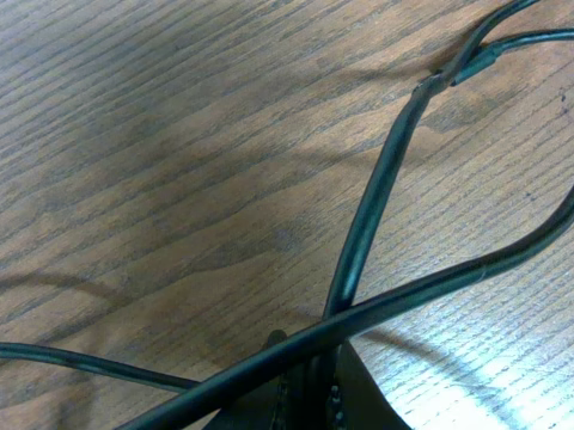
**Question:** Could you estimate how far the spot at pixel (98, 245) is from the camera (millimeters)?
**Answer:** It's about 163 mm away.

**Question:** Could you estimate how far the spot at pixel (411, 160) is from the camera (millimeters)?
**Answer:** It's about 155 mm away.

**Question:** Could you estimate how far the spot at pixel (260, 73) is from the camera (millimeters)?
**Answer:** It's about 168 mm away.

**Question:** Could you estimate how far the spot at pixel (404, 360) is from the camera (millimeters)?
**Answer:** It's about 143 mm away.

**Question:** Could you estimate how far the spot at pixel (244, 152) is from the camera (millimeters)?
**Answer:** It's about 163 mm away.

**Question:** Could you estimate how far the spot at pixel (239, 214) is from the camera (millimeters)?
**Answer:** It's about 159 mm away.

